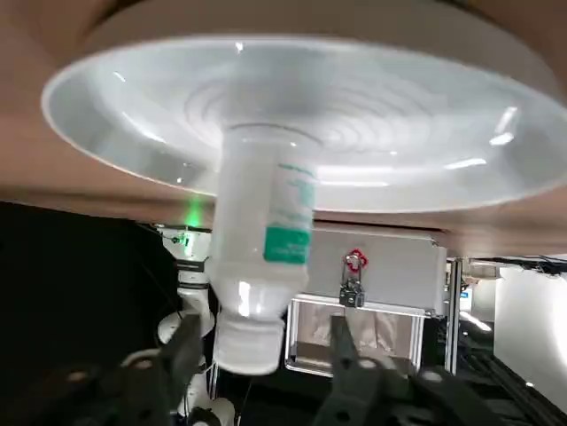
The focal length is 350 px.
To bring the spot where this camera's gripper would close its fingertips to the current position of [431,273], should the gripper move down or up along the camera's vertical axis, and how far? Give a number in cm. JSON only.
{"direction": "down", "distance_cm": 2.6}

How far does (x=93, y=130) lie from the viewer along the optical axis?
0.14 m

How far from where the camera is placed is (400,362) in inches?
25.55

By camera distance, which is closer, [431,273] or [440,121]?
[440,121]

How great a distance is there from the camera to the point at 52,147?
0.23 m

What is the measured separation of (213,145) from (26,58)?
0.268 feet

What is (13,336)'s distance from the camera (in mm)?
789

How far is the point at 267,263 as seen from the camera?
0.14 meters

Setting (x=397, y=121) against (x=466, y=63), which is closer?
(x=466, y=63)

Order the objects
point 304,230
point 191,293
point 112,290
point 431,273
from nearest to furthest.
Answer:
point 304,230 → point 431,273 → point 112,290 → point 191,293

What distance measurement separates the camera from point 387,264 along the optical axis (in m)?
0.48

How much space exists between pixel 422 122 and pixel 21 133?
228mm

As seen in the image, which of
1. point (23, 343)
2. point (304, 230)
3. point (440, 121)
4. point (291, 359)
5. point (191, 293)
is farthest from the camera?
point (191, 293)

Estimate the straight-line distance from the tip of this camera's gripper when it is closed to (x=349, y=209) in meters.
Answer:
0.11

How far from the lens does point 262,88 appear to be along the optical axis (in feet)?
0.37

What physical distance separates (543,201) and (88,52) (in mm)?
295

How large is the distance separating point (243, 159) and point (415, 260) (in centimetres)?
39.6

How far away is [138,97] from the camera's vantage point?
12.5cm

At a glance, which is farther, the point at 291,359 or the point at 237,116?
the point at 291,359

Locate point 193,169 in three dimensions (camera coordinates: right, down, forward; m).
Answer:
(-0.054, -0.028, 0.202)

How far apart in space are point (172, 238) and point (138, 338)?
35.5 centimetres

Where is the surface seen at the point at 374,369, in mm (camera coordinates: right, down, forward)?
(26, 45, 100)

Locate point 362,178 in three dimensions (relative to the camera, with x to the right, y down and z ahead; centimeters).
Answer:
(4.7, -2.4, 20.7)

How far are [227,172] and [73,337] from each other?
1.03 meters

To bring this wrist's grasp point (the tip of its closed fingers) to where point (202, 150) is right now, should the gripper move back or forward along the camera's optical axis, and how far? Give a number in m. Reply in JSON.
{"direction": "forward", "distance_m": 0.029}

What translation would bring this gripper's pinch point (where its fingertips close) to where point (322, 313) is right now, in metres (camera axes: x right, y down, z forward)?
(0.084, 0.140, 0.530)

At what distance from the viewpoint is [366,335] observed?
26.13 inches
